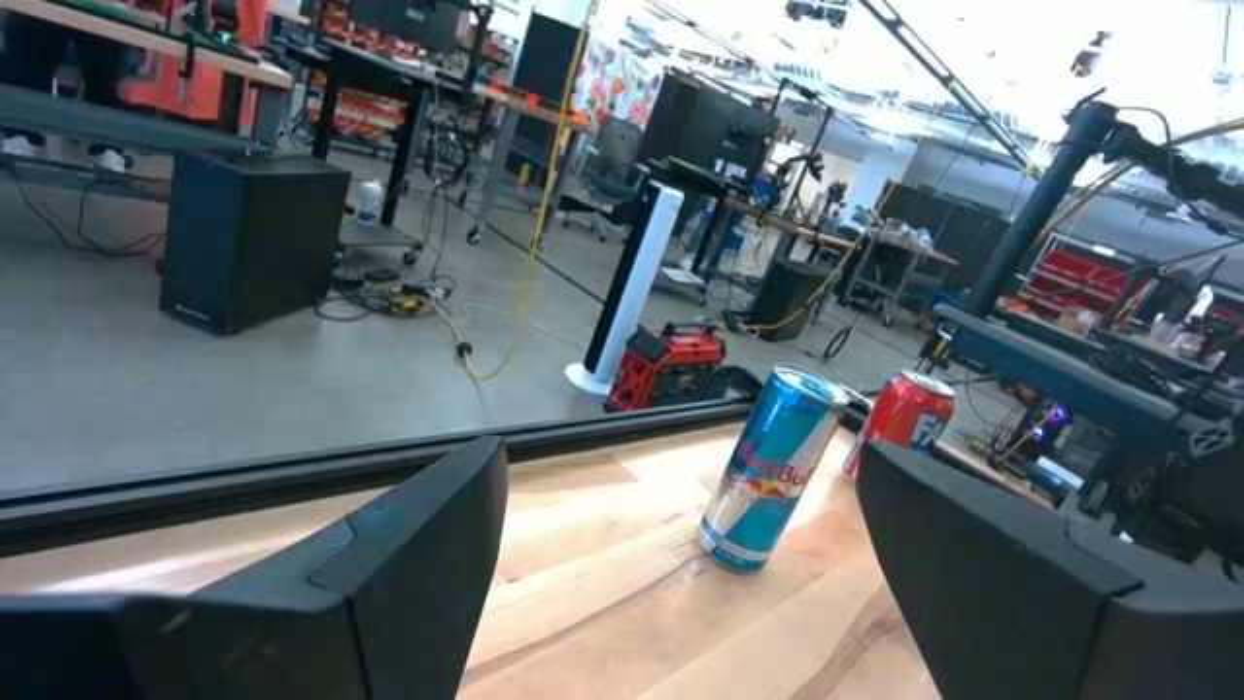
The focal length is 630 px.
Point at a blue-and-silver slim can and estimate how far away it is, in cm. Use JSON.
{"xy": [801, 405], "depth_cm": 37.9}
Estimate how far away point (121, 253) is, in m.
2.338
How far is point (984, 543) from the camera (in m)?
0.075
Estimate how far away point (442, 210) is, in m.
3.860
